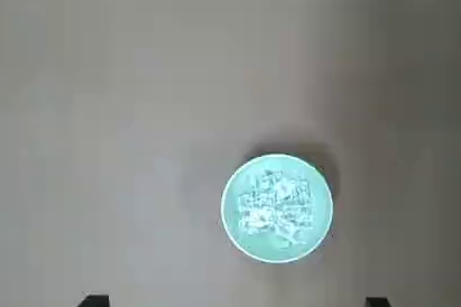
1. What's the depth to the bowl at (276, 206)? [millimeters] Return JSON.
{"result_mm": 564}
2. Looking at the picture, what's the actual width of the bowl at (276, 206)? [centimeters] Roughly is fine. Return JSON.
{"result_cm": 14}
